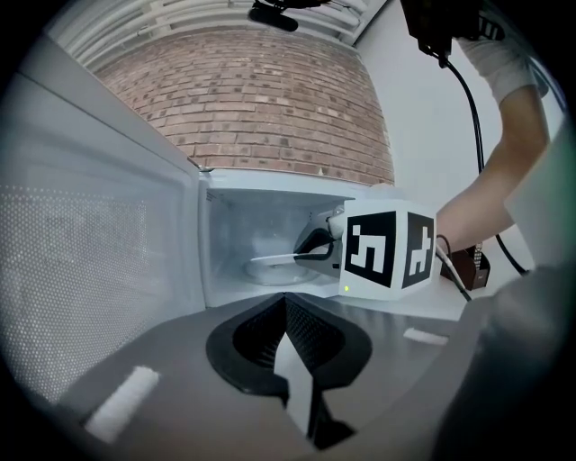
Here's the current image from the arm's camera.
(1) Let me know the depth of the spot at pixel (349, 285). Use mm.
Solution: 110
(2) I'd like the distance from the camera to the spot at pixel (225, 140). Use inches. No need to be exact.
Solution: 19
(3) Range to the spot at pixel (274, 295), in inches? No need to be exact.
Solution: 4
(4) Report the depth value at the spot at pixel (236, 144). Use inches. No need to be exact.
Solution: 19
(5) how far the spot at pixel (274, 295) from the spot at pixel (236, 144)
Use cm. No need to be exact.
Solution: 59
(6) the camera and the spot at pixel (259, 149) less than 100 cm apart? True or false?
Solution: true
